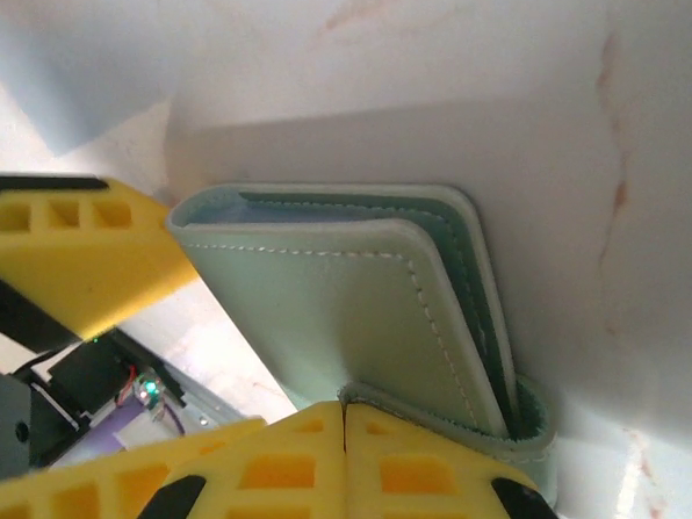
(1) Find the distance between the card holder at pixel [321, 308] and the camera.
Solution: 0.084 m, roughly.
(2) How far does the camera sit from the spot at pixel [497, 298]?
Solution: Estimated at 0.074 m.
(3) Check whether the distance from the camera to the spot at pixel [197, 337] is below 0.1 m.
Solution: nope
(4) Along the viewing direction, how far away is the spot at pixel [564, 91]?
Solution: 0.050 m.
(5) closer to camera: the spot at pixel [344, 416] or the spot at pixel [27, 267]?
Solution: The spot at pixel [344, 416] is closer.
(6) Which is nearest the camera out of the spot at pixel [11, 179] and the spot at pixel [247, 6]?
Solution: the spot at pixel [247, 6]
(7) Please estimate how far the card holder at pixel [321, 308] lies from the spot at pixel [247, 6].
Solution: Roughly 0.052 m in a straight line.
